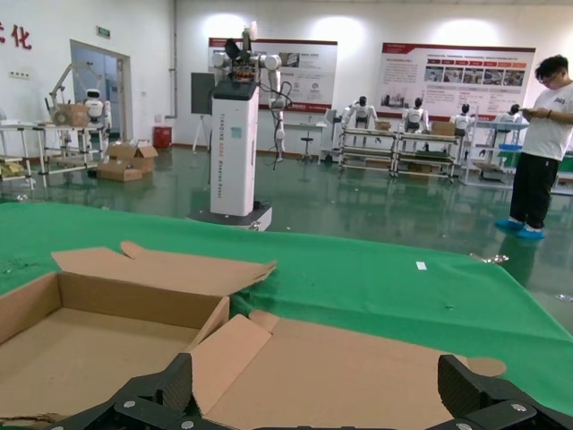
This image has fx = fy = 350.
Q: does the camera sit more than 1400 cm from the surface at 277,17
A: no
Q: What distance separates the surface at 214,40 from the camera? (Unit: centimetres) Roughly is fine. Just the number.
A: 642
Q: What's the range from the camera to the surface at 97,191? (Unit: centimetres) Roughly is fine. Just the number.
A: 418
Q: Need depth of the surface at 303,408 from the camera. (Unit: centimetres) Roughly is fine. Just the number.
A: 33
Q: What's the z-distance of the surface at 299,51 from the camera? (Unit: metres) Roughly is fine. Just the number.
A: 6.14
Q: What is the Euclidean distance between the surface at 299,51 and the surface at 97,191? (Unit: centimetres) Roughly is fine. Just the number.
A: 410
